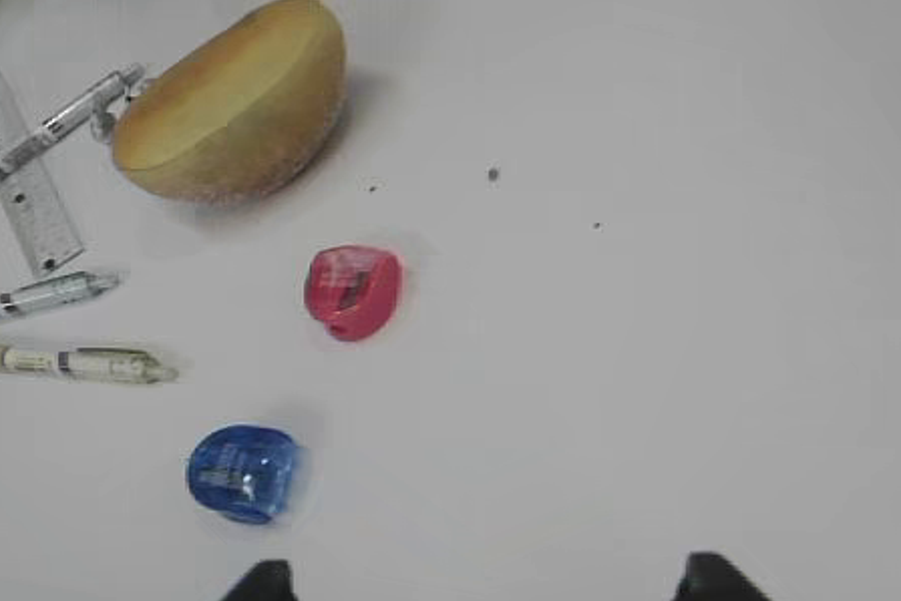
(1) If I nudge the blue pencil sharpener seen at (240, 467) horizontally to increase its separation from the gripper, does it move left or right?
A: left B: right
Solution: A: left
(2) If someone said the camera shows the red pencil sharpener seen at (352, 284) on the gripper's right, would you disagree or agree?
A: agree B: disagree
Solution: B: disagree
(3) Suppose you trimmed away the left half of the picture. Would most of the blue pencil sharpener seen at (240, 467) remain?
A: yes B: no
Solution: B: no
